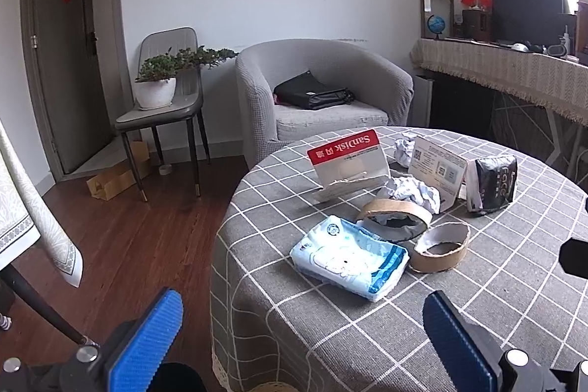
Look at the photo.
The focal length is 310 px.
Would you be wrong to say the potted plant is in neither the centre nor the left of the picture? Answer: Yes.
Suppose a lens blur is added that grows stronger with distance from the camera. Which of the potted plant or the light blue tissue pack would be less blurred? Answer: The light blue tissue pack.
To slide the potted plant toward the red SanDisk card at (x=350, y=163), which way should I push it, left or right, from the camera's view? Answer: Right.
